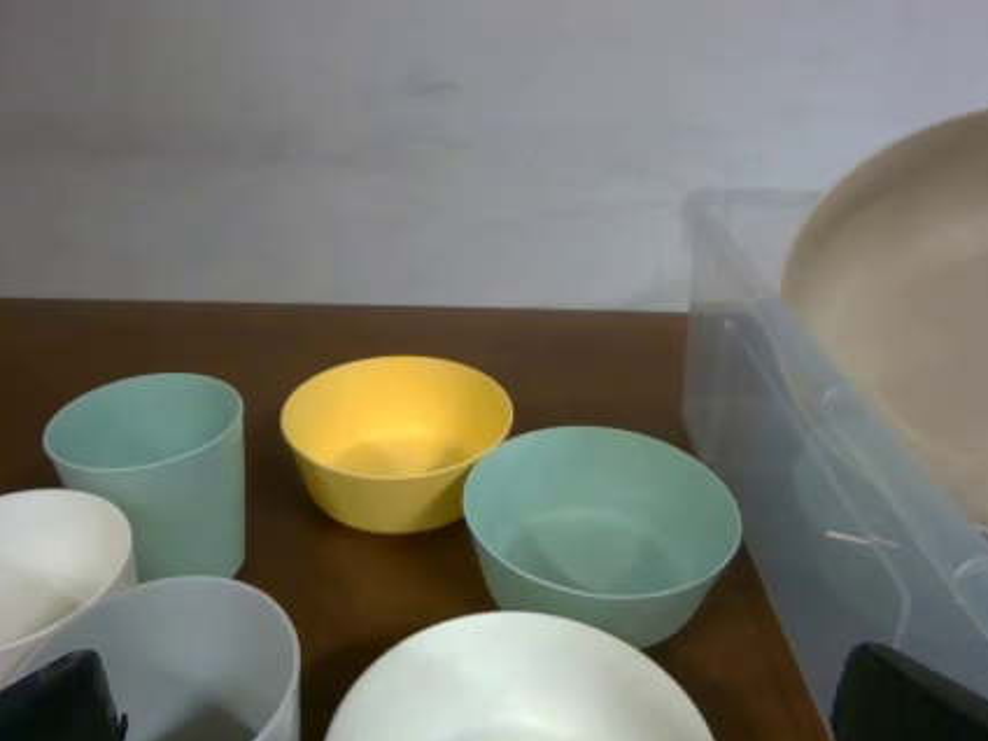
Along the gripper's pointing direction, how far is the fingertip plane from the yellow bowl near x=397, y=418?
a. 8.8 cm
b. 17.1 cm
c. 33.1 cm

c

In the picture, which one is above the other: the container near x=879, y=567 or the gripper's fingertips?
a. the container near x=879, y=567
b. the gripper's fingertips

a

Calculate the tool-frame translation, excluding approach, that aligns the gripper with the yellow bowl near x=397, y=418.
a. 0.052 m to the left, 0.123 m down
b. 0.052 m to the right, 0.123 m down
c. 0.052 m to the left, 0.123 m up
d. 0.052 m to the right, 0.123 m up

a

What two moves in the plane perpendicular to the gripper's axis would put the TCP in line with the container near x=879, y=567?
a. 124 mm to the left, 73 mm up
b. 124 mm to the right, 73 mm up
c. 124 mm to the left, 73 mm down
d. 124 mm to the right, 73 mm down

d

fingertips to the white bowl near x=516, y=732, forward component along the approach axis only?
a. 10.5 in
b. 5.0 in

b

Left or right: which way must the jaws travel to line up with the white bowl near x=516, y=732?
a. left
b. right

b

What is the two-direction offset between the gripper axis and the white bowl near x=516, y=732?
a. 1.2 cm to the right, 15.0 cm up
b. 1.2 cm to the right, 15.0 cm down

b

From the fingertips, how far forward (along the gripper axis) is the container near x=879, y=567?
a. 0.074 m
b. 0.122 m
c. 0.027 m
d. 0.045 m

b

